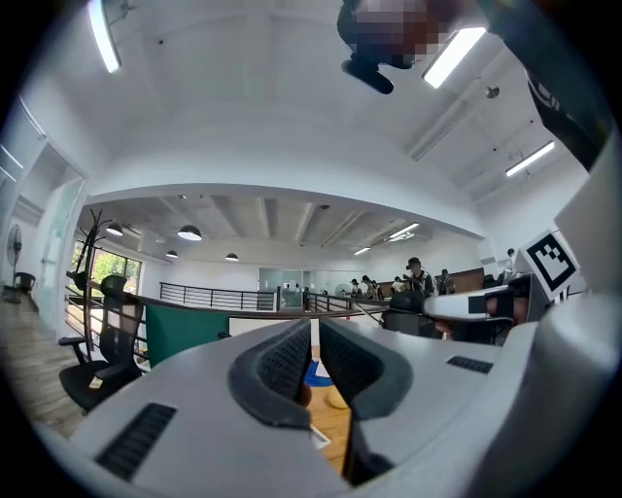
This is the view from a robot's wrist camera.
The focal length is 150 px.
| the spot at pixel 352,254 to the white ceiling at 271,127 dist | 4.84 meters. |
| the spot at pixel 188,284 range from camera | 4.66 meters. |
| the dark railing at 213,296 observed depth | 4.89 meters. |
| distant one of the spot at pixel 236,159, the white ceiling at 271,127 | The white ceiling at 271,127. |
| the spot at pixel 201,152 or the spot at pixel 352,254 in front | The spot at pixel 201,152. |
| the spot at pixel 353,215 depth (from camera) | 4.11 meters. |
| shallower of the spot at pixel 357,180 and the spot at pixel 373,223 | The spot at pixel 357,180. |
